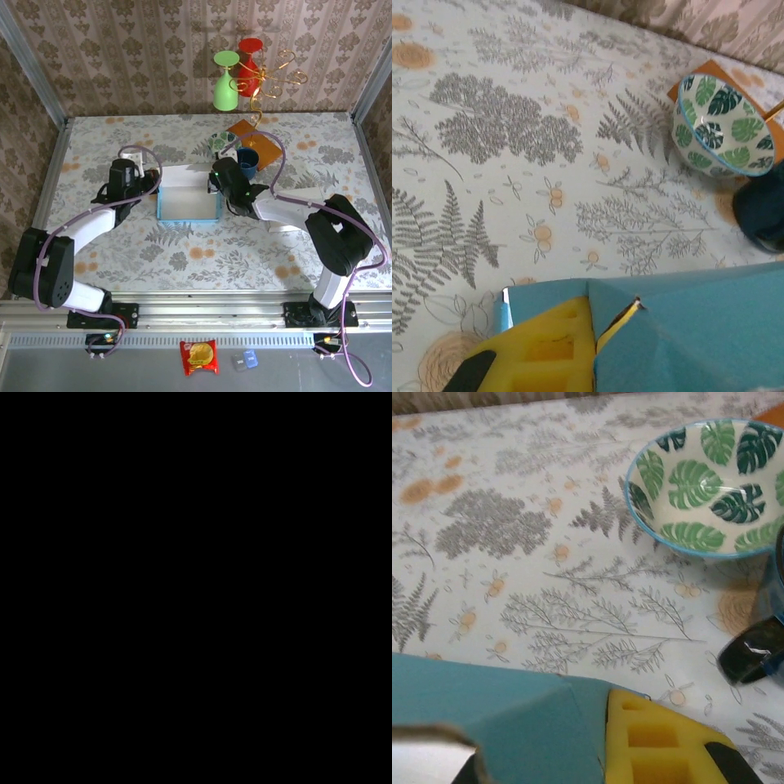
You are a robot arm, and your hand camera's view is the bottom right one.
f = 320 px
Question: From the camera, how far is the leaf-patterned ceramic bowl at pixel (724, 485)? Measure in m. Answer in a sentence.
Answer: The leaf-patterned ceramic bowl at pixel (724, 485) sits 0.250 metres from the camera.

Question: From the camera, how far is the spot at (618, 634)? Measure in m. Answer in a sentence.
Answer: The spot at (618, 634) sits 0.226 metres from the camera.

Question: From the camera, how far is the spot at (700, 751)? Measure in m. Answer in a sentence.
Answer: The spot at (700, 751) sits 0.060 metres from the camera.

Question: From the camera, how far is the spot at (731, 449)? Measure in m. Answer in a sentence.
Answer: The spot at (731, 449) sits 0.236 metres from the camera.

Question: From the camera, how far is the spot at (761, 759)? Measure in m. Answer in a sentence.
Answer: The spot at (761, 759) sits 0.170 metres from the camera.

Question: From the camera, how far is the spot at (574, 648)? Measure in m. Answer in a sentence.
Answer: The spot at (574, 648) sits 0.228 metres from the camera.

